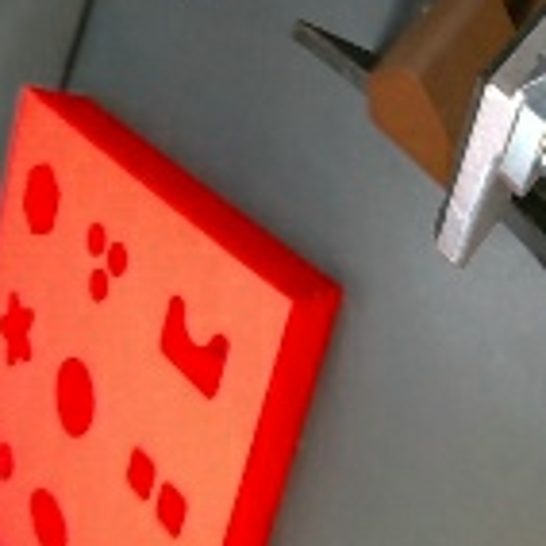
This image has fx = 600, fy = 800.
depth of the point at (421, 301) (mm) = 292
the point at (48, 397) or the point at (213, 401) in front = point at (213, 401)
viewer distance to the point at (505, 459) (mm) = 274
